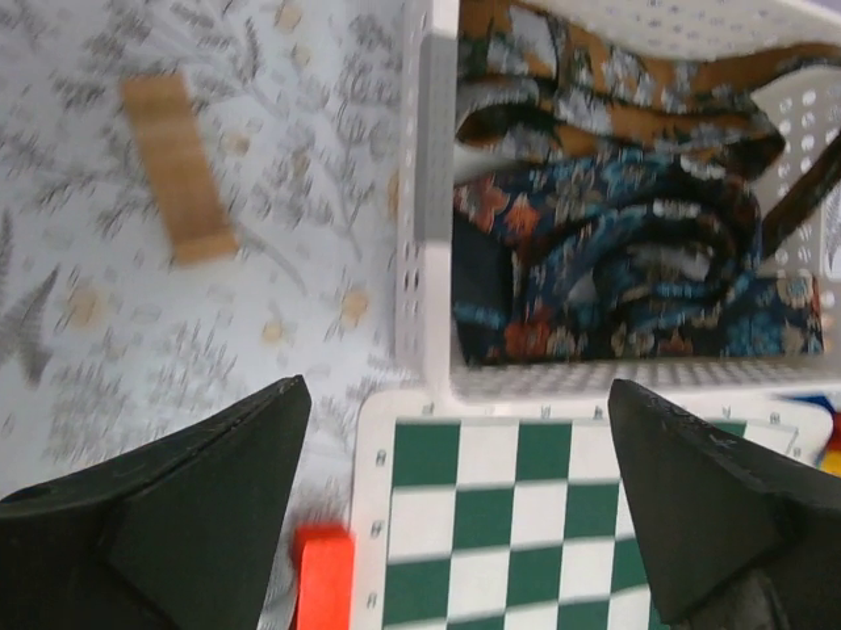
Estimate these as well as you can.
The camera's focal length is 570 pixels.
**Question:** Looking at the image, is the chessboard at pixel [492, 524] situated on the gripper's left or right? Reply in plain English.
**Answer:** Compared with the jaws, the chessboard is off to the right.

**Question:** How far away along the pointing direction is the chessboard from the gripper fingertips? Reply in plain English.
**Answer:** The forward offset of the chessboard from the gripper's fingertips along the approach axis is 0.036 metres.

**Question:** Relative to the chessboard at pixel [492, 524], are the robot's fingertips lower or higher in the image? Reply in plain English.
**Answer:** The robot's fingertips are higher in the image.

